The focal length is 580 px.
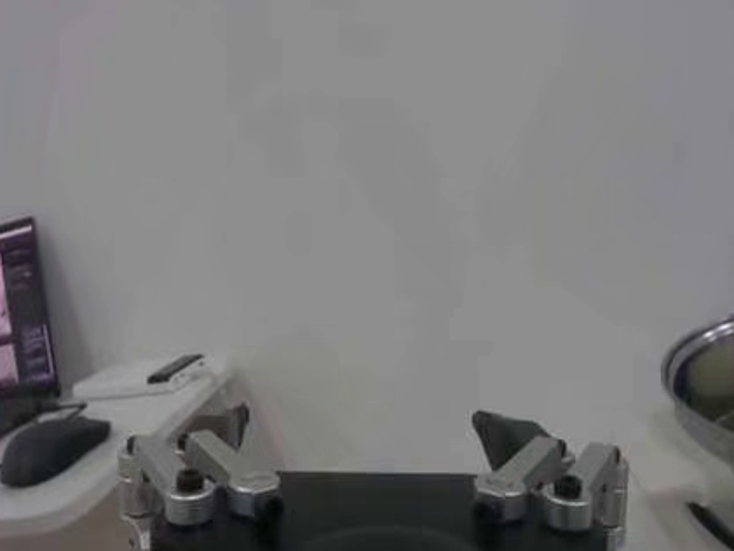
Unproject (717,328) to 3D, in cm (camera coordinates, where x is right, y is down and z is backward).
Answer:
(27.2, 4.1, -45.8)

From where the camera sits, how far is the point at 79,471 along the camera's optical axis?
51.6 cm

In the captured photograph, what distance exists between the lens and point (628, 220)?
26.17 inches

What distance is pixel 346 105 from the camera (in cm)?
71.0

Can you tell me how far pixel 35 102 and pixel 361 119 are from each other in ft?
1.574

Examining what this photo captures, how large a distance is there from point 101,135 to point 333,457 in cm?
55.0

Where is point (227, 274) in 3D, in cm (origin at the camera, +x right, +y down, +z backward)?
(-19.1, -0.1, -77.5)

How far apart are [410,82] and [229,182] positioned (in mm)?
265

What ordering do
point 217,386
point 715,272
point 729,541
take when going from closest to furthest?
point 729,541 → point 715,272 → point 217,386

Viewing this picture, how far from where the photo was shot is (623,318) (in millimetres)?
682

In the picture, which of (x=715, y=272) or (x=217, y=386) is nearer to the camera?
(x=715, y=272)

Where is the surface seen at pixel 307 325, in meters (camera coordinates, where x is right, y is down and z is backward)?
(-0.080, 0.066, -0.761)

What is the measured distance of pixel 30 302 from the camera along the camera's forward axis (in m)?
0.805

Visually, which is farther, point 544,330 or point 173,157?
point 173,157

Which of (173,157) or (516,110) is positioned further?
(173,157)

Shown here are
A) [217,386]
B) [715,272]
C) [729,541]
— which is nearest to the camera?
[729,541]

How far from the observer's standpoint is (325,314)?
754mm

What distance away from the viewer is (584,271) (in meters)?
0.683

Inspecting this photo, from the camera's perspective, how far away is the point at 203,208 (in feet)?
2.522

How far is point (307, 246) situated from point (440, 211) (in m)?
0.175

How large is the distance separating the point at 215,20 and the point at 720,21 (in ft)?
1.883

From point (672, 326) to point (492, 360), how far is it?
20.5 centimetres

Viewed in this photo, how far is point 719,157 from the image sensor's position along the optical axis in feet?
2.084
